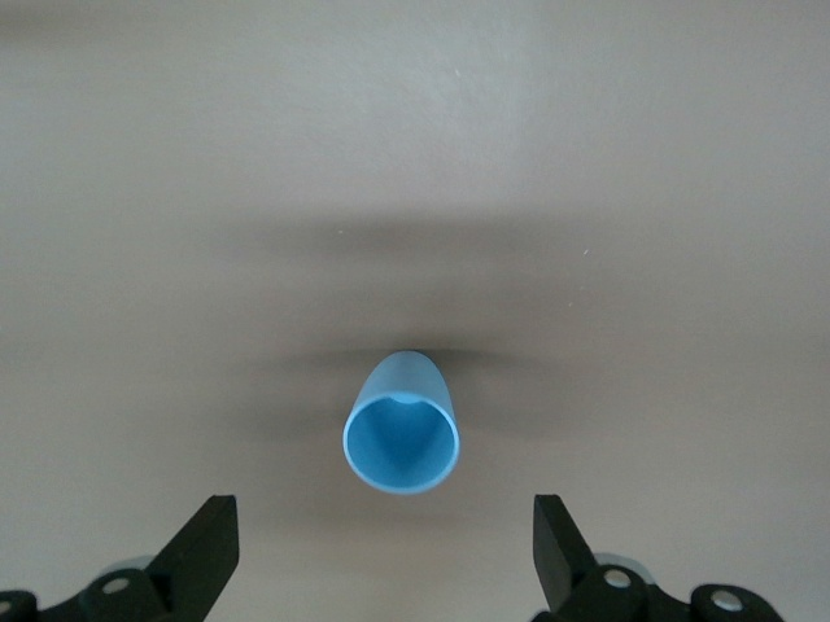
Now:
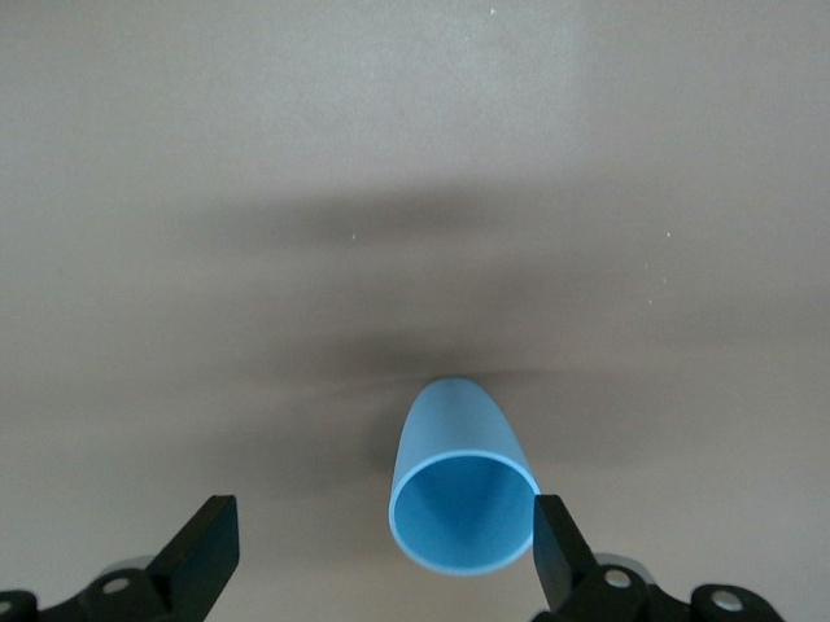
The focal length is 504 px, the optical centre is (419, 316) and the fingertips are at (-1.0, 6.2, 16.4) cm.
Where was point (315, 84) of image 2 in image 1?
[320, 114]
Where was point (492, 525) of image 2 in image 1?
[424, 460]
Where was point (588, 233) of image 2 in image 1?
[523, 247]
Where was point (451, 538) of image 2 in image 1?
[392, 467]
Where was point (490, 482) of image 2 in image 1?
[429, 433]
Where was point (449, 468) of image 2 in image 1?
[399, 421]
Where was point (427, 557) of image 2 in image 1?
[371, 477]
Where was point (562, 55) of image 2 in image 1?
[508, 108]
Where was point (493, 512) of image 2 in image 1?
[427, 452]
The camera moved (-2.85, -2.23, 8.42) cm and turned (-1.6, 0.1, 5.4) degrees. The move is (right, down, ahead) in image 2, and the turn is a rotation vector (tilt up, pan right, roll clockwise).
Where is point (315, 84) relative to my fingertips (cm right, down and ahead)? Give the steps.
In image 1: (320, 114)
Lens distortion: small
Corrected for the turn = (320, 114) rotated by (1.6, -0.1, -5.4) degrees = (298, 108)
Parallax in y = 108 - 84 = 24 px
Pixels from centre = 108 - 316 = -208 px
Depth = (focal length * move down - pixels from centre * move ahead) / parallax = (504 * (-2.23) - (-208) * 8.42) / 24 = (-1123.92 - (-1751.36)) / 24 = 627.44 / 24 = 26.1 cm
Right of the camera = (x - centre x) * depth / focal length = (315 - 419) * 26.1 / 504 = -5.4 cm
Down from the camera = (y - centre y) * depth / focal length = (84 - 316) * 26.1 / 504 = -12.0 cm
From the fingertips = (right, down, depth) - fingertips = (-5.4, -12.0, 26.1) - (-1.0, 6.2, 16.4) = (-4.4, -18.2, 9.7) cm
Is that point where the fingertips would close? no
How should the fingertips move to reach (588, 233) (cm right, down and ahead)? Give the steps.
In image 1: (523, 247)
Lens distortion: small
Corrected for the turn = (523, 247) rotated by (1.6, -0.1, -5.4) degrees = (515, 223)
Parallax in x = 515 - 588 = -73 px
Pixels from centre = 515 - 419 = 96 px
Depth = (focal length * move right - pixels from centre * move ahead) / parallax = (504 * (-2.85) - 96 * 8.42) / (-73) = (-1436.4 - 808.32) / (-73) = -2244.72 / (-73) = 30.7 cm
Right of the camera = (x - centre x) * depth / focal length = (588 - 419) * 30.7 / 504 = 10.3 cm
Down from the camera = (y - centre y) * depth / focal length = (233 - 316) * 30.7 / 504 = -5.1 cm
From the fingertips = (right, down, depth) - fingertips = (10.3, -5.1, 30.7) - (-1.0, 6.2, 16.4) = (11.3, -11.3, 14.3) cm
Is that point where the fingertips would close? no
